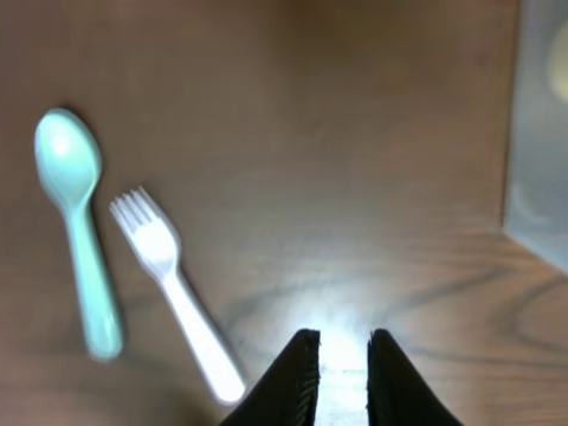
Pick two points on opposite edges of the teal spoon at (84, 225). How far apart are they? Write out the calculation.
Physical size ≈ 16.2 cm
Opposite edges: (55, 109), (117, 355)
Size in the image = √((117 − 55)² + (355 − 109)²) = 254 px
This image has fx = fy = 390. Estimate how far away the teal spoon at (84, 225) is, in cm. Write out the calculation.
Depth = focal length × physical size / size in the image = 390 × 16.2 / 254 = 24.9 cm
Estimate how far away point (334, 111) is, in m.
0.246
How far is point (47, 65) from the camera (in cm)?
22.7
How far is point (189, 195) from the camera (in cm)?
24.9
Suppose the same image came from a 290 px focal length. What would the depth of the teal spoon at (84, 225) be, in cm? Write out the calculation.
Depth = focal length × physical size / size in the image = 290 × 16.2 / 254 = 18.5 cm
